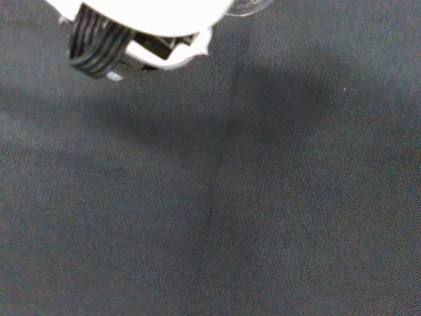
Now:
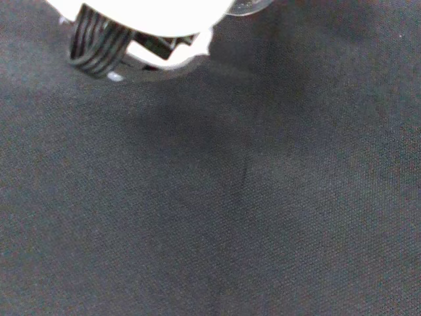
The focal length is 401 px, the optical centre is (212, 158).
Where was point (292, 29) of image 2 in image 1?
[251, 82]
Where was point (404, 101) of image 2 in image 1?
[347, 145]
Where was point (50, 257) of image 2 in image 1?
[43, 295]
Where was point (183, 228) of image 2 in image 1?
[157, 265]
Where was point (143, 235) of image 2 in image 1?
[123, 273]
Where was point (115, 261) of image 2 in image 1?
[99, 297]
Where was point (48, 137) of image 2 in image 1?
[39, 188]
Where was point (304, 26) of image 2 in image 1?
[261, 78]
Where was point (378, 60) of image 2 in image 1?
[325, 109]
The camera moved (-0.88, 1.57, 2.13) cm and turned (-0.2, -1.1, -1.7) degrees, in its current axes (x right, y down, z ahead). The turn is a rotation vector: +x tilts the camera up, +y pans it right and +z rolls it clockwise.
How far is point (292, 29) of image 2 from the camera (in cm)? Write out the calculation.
Same point in image 1: (251, 82)
Lens distortion: small
With the camera's turn undone = (251, 82) rotated by (0.2, 1.1, 1.7) degrees = (261, 82)
Parallax in y = 82 - 29 = 53 px
Pixels from centre = 82 - 158 = -76 px
Depth = (focal length * move down - pixels from centre * move ahead) / parallax = (401 * 1.57 - (-76) * 2.13) / 53 = (629.57 - (-161.88)) / 53 = 791.45 / 53 = 14.9 cm
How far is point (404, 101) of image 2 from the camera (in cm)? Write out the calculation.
Same point in image 1: (347, 145)
Lens distortion: small
With the camera's turn undone = (347, 145) rotated by (0.2, 1.1, 1.7) degrees = (356, 148)
Parallax in x = 356 - 404 = -48 px
Pixels from centre = 356 - 212 = 144 px
Depth = (focal length * move right - pixels from centre * move ahead) / parallax = (401 * (-0.88) - 144 * 2.13) / (-48) = (-352.88 - 306.72) / (-48) = -659.6 / (-48) = 13.7 cm
